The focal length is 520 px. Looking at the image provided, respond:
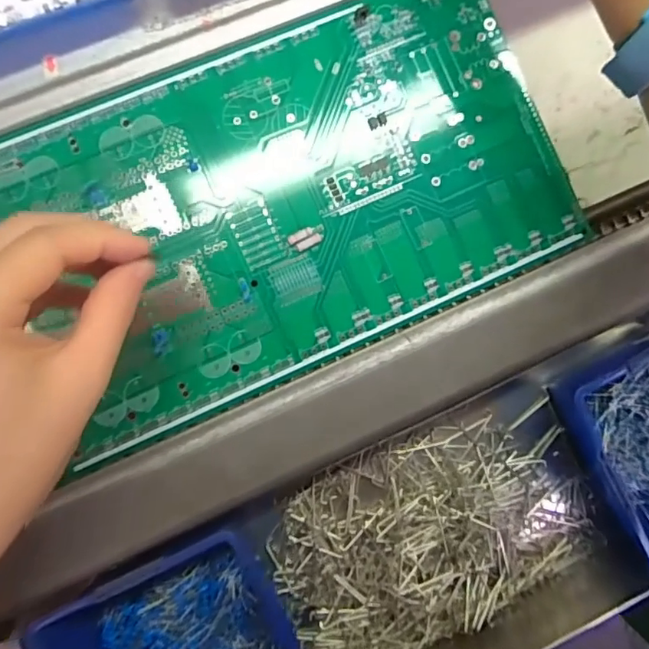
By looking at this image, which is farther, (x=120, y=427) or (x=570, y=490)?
(x=570, y=490)

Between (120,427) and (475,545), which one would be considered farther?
(475,545)

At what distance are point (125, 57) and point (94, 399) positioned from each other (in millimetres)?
197

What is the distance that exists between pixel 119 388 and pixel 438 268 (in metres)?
0.194

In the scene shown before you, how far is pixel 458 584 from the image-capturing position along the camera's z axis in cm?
34.3

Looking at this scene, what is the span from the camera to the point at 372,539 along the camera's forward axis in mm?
346

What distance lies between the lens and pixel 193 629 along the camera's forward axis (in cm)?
33.4

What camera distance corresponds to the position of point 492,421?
35.8cm

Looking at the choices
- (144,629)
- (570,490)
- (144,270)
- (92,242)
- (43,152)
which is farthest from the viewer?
(570,490)

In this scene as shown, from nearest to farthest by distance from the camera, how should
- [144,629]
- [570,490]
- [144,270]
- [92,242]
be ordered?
[92,242], [144,270], [144,629], [570,490]

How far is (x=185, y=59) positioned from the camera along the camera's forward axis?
28.9cm

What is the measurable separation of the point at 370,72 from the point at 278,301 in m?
0.146

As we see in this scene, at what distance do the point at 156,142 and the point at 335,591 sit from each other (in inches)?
11.70

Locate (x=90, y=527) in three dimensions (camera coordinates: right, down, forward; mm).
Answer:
(-124, 107, 293)

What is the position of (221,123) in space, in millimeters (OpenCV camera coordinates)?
(-59, -117, 293)

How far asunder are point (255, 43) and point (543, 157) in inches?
7.26

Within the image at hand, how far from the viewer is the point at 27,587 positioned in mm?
285

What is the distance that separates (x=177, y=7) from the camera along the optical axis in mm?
277

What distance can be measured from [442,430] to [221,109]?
247 millimetres

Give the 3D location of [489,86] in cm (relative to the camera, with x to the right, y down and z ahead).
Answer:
(10.0, -14.4, 29.5)

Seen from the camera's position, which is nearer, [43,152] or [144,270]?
[144,270]

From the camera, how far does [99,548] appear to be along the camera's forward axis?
29.6 centimetres

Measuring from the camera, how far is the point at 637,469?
13.23 inches
